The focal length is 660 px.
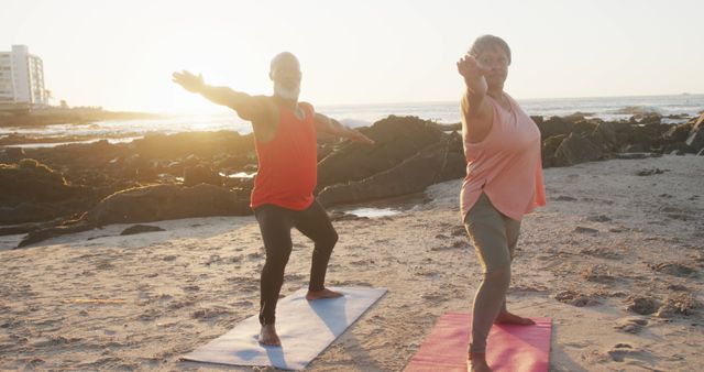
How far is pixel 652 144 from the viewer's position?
22.5m

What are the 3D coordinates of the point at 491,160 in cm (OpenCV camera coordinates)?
(83, -15, 391)

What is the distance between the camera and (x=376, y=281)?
6758 millimetres

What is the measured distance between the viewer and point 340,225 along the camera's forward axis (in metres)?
10.5

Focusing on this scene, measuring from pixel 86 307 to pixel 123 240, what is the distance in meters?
3.95

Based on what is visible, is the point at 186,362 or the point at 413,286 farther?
the point at 413,286

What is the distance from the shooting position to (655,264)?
6.75 metres

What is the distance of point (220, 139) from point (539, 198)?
95.3 ft

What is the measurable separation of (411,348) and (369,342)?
0.35 m

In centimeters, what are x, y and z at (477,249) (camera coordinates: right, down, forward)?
(76, 38, 398)

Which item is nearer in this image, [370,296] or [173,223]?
[370,296]

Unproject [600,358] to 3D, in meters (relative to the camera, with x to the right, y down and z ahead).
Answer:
(1.63, 1.13, 4.34)

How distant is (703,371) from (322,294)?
314cm

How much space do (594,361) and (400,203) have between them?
9664 mm

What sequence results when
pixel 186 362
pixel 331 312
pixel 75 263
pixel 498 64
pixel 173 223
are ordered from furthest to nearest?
pixel 173 223, pixel 75 263, pixel 331 312, pixel 186 362, pixel 498 64

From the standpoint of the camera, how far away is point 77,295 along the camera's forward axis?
656 centimetres

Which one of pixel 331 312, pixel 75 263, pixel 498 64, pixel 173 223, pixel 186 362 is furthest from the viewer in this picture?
pixel 173 223

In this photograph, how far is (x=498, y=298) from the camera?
3.85 meters

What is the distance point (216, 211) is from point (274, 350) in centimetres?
819

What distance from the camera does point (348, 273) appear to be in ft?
23.6

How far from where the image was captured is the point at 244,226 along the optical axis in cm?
1098

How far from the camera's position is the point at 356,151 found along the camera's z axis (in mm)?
17391

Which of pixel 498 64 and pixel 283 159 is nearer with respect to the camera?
pixel 498 64
